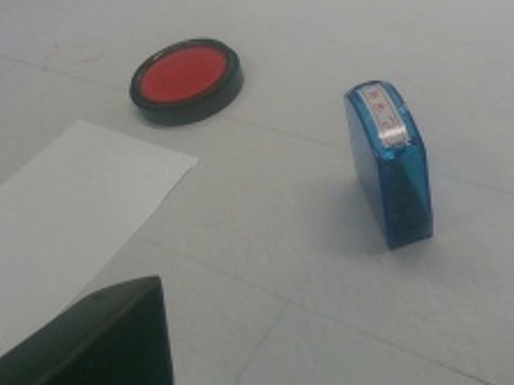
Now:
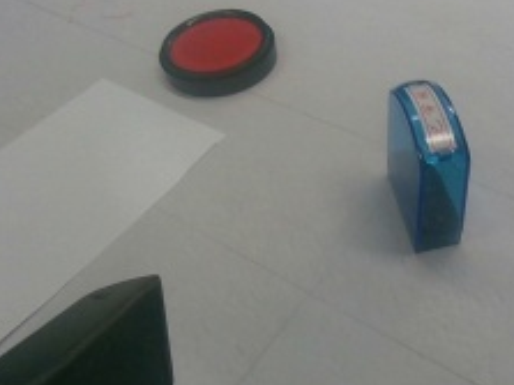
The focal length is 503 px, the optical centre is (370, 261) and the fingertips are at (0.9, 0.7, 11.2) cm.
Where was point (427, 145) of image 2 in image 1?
[380, 141]
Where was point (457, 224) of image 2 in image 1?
[427, 217]
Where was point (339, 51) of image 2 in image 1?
[303, 66]
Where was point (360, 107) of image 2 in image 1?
[327, 117]
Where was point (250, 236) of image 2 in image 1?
[228, 252]
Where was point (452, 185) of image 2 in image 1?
[416, 179]
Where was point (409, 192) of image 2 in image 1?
[374, 191]
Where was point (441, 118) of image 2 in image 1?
[393, 114]
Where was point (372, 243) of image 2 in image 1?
[347, 245]
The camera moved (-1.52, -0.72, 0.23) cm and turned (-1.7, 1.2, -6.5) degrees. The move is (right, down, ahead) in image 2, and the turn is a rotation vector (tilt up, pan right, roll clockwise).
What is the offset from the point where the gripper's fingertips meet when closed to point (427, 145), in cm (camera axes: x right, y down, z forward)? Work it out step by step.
In image 1: (380, 141)
Lens distortion: small
Without the rotation = (380, 141) rotated by (1.7, -1.2, 6.5) degrees = (384, 127)
Parallax in x = 384 - 427 = -43 px
Pixels from centre = 384 - 370 = 14 px
Depth = (focal length · move right - pixels from centre · move ahead) / parallax = (503 · (-1.52) - 14 · 0.23) / (-43) = (-764.56 - 3.22) / (-43) = -767.78 / (-43) = 17.9 cm
Right of the camera = (x - centre x) · depth / focal length = (427 - 370) · 17.9 / 503 = 2.0 cm
Down from the camera = (y - centre y) · depth / focal length = (145 - 261) · 17.9 / 503 = -4.1 cm
From the fingertips = (right, down, depth) - fingertips = (2.0, -4.1, 17.9) - (0.9, 0.7, 11.2) = (1.1, -4.8, 6.7) cm
Between the fingers? no
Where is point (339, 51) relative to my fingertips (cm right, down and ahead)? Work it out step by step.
In image 1: (303, 66)
Lens distortion: small
Without the rotation = (303, 66) rotated by (1.7, -1.2, 6.5) degrees = (315, 41)
Parallax in x = 315 - 339 = -24 px
Pixels from centre = 315 - 370 = -55 px
Depth = (focal length · move right - pixels from centre · move ahead) / parallax = (503 · (-1.52) - (-55) · 0.23) / (-24) = (-764.56 - (-12.65)) / (-24) = -751.91 / (-24) = 31.3 cm
Right of the camera = (x - centre x) · depth / focal length = (339 - 370) · 31.3 / 503 = -1.9 cm
Down from the camera = (y - centre y) · depth / focal length = (51 - 261) · 31.3 / 503 = -13.1 cm
From the fingertips = (right, down, depth) - fingertips = (-1.9, -13.1, 31.3) - (0.9, 0.7, 11.2) = (-2.8, -13.8, 20.1) cm
Between the fingers? no
